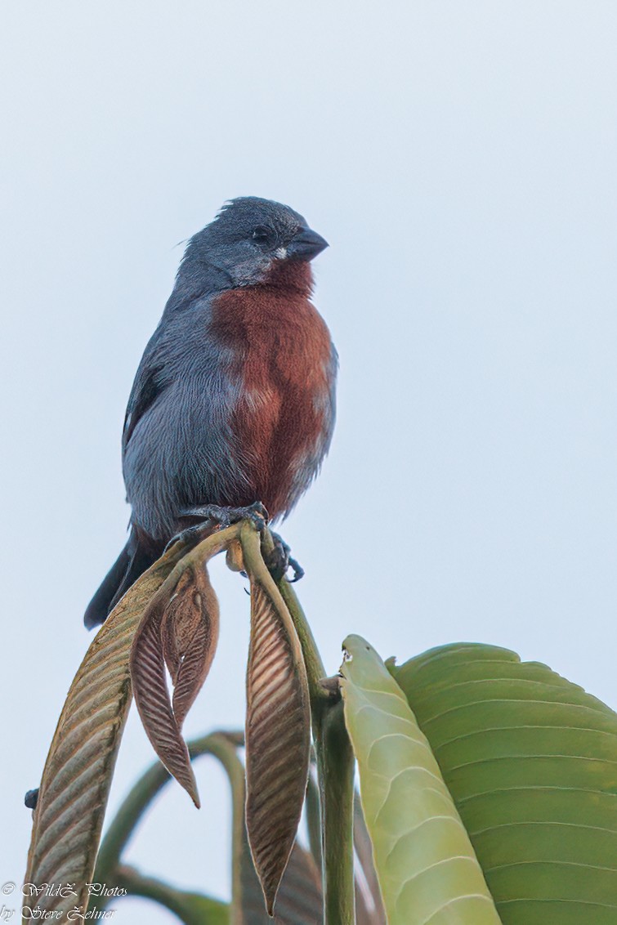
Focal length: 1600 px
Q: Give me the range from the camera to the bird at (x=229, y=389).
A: ~30.8 cm
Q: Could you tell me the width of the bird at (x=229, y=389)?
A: ~4.0 cm
